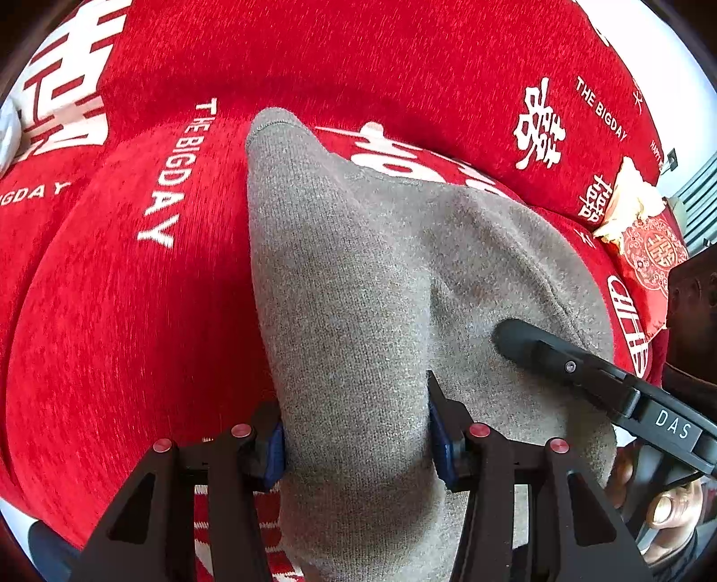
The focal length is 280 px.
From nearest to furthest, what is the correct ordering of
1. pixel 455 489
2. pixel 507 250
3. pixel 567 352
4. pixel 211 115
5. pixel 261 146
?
pixel 455 489 < pixel 567 352 < pixel 261 146 < pixel 507 250 < pixel 211 115

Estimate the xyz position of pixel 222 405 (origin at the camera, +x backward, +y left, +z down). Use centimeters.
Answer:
(-12.7, 7.4, 5.3)

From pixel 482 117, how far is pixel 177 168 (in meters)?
0.428

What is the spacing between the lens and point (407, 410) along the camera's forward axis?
82 mm

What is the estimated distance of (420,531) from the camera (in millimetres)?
72

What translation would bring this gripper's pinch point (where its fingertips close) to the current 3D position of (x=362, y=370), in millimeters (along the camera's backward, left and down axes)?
(47, -1, -15)

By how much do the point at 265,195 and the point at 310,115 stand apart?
304mm

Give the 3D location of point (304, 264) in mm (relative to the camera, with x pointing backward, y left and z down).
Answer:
(-94, 20, -14)

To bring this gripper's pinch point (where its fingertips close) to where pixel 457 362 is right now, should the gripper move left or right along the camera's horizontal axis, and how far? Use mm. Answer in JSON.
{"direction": "right", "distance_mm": 48}

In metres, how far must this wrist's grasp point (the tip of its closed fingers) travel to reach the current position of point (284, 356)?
0.053

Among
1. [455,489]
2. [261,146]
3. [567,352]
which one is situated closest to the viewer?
[455,489]

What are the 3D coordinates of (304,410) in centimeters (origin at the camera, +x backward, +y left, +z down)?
(-8.0, 1.8, 3.3)

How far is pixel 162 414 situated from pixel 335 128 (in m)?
0.393

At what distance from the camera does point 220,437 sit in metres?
0.070

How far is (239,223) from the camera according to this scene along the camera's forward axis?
18.6cm

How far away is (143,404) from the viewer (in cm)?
10.9

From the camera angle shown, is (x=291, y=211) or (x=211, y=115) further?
(x=211, y=115)

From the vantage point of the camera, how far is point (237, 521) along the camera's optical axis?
0.042 meters

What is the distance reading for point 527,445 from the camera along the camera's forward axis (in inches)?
2.71

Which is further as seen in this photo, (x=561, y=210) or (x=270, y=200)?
(x=561, y=210)

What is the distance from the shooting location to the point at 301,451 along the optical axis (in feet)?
0.255

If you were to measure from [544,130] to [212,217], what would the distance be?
582mm

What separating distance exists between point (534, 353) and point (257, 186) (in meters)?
0.149

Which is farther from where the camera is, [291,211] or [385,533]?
[291,211]

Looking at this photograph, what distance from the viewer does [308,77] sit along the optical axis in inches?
10.20

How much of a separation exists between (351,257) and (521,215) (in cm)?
14.1

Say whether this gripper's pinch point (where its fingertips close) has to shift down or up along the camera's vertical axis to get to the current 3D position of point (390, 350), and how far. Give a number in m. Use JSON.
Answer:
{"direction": "up", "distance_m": 0.020}
